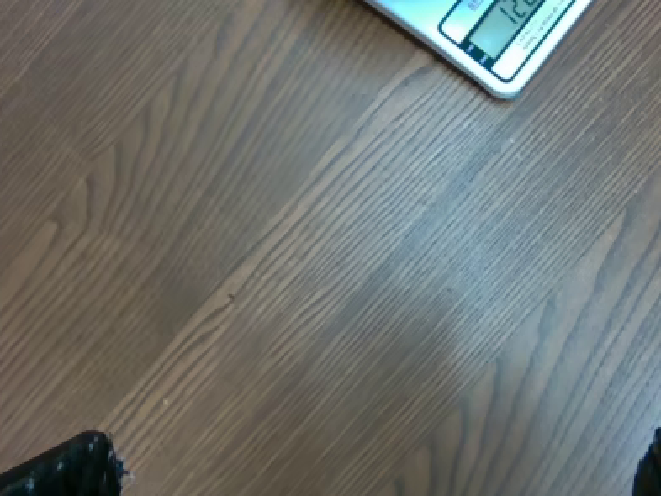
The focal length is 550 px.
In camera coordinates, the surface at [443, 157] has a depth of 340 millimeters.
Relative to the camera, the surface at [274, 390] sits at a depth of 344 millimeters.
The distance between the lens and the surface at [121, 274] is 373 millimeters.
